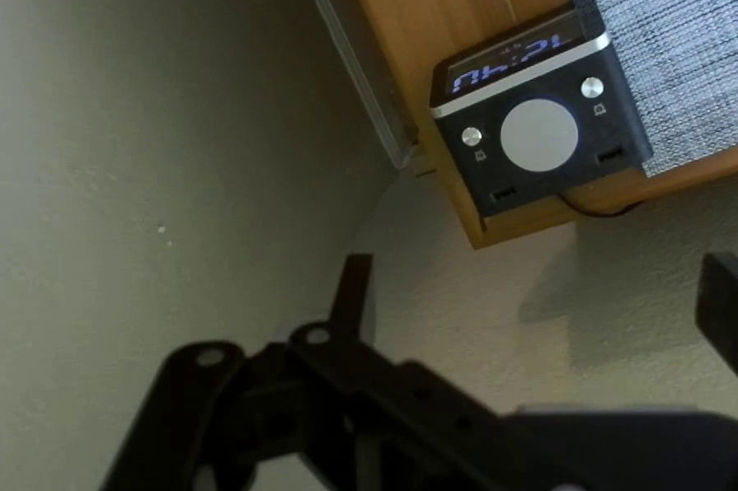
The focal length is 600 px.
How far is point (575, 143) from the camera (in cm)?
30.5
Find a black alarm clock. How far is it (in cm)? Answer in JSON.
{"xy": [546, 88], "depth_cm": 30.0}
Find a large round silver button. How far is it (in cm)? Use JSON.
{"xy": [539, 136], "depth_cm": 30.8}
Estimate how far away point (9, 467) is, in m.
0.353
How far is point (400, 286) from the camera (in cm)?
59.4
